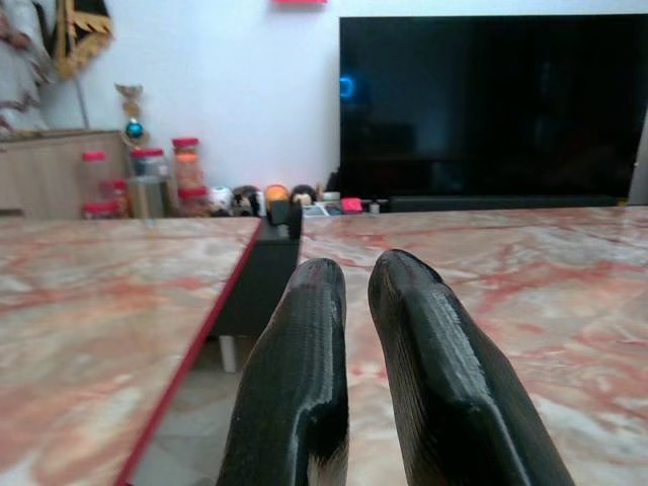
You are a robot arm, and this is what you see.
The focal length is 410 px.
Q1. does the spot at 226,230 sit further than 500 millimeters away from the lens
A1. yes

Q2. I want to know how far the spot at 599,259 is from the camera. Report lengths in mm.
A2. About 614 millimeters.

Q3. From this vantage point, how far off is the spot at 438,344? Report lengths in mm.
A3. Around 64 millimeters.

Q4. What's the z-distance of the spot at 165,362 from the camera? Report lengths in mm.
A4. The spot at 165,362 sits about 385 millimeters away.

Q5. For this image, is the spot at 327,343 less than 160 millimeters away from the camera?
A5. yes

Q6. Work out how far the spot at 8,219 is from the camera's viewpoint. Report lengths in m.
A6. Somewhere near 1.096 meters.

